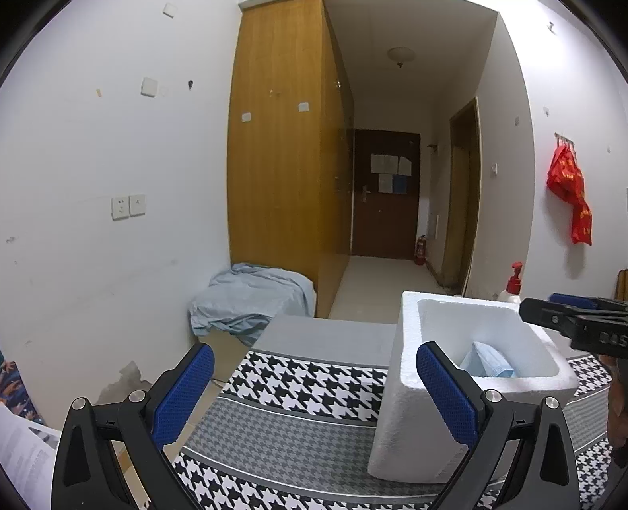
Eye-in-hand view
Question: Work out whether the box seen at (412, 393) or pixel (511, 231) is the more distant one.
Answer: It's pixel (511, 231).

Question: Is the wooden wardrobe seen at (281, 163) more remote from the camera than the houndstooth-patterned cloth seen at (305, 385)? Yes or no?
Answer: Yes

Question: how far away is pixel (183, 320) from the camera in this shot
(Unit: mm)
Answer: Close to 1095 millimeters.

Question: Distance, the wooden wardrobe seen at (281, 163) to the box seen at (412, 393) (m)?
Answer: Approximately 1.375 meters.

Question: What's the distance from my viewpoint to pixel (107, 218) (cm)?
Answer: Roughly 64.7 centimeters.

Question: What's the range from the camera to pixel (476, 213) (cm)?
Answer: The depth is 180.8 centimeters.

